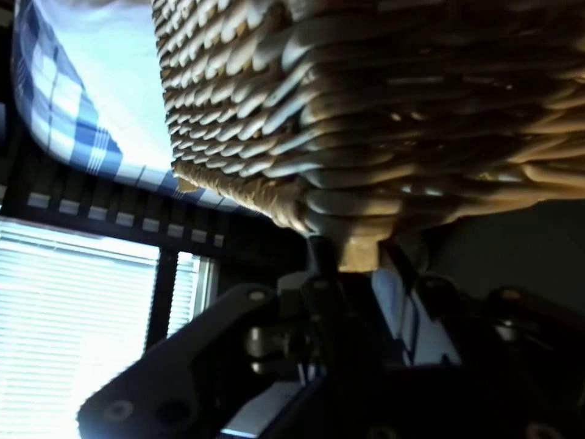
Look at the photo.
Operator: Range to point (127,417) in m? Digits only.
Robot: 0.08
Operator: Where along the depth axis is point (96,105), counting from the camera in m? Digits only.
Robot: 1.13
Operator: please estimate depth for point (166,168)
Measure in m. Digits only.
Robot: 1.57
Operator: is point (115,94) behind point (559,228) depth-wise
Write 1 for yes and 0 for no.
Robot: 0
